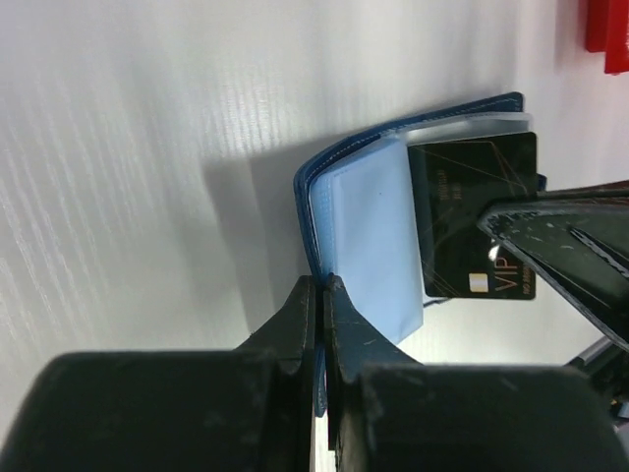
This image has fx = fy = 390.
3D dist the spot at (x=270, y=92) to the spot at (x=428, y=166) (cm): 8
3D dist the spot at (x=87, y=231) to the spot at (x=582, y=103) (cm): 30
3D dist the spot at (x=39, y=262) to the spot at (x=347, y=309) (cm): 9
depth at the spot at (x=270, y=92) (cm): 14
larger camera distance the spot at (x=183, y=80) or the spot at (x=582, y=103): spot at (x=582, y=103)
camera range to the spot at (x=87, y=231) (cm): 12
measured depth of the spot at (x=428, y=166) (cm): 18
